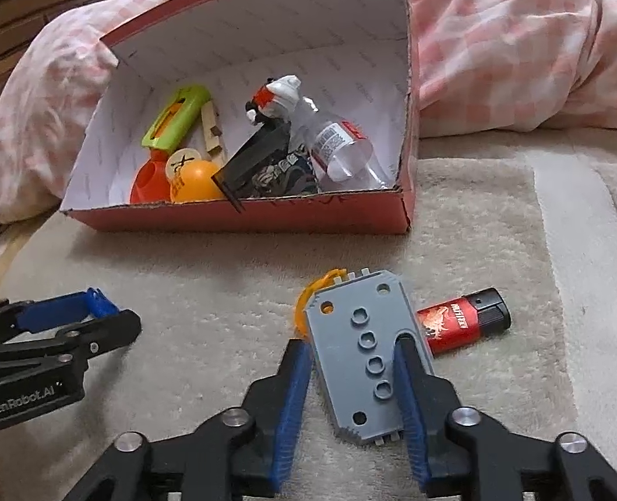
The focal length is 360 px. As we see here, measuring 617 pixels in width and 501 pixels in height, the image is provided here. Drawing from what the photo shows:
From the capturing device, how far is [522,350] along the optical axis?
0.406ft

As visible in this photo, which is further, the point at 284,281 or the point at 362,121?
the point at 362,121

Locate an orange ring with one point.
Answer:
(310, 300)

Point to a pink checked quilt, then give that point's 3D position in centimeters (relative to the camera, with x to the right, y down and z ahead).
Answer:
(557, 41), at (17.8, -15.8, 18.3)

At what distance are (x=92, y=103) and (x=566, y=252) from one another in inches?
17.44

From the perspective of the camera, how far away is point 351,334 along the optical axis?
0.437ft

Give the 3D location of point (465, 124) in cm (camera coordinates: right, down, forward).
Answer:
(11.2, -9.3, 23.2)

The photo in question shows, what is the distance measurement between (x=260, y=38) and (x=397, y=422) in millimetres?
292

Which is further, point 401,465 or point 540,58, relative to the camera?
point 540,58

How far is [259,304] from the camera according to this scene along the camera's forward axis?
182mm

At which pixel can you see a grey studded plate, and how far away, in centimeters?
(362,332), 13.1 centimeters

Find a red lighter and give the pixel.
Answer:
(461,321)

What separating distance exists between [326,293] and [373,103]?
0.492ft

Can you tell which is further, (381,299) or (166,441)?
(381,299)

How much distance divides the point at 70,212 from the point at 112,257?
0.059m

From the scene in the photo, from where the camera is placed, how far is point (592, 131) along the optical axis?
221 mm

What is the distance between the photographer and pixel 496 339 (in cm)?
13.2

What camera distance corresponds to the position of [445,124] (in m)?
0.236

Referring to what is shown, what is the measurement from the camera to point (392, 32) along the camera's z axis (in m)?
0.233

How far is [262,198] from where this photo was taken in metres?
0.186

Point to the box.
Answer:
[249,219]

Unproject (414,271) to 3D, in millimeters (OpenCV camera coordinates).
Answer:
(53, 11, 173)
